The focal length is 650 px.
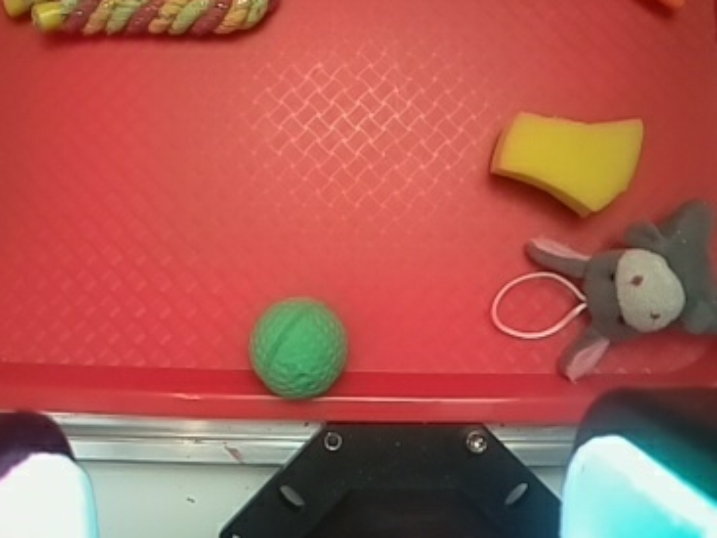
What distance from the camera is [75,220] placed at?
12.25 inches

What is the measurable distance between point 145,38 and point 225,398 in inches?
7.26

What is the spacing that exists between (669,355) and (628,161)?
0.096 m

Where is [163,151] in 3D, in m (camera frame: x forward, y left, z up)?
(0.314, 0.097, 0.058)

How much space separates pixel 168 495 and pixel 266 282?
114 millimetres

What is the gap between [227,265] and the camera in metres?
0.316

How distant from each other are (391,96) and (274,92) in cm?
5.9

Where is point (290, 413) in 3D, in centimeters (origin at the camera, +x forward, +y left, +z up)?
(30.5, 3.2, -6.8)

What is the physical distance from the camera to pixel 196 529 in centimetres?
31.5

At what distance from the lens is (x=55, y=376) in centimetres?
30.5

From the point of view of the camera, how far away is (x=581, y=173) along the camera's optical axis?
295 mm

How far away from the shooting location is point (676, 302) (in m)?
0.287

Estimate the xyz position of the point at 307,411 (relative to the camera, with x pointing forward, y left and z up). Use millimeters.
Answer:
(305, 23, -67)

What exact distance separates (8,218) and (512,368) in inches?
10.29

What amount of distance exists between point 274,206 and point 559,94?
154mm

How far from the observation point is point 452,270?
32.2 centimetres

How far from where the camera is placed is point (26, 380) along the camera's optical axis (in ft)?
0.989

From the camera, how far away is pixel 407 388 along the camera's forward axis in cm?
31.1
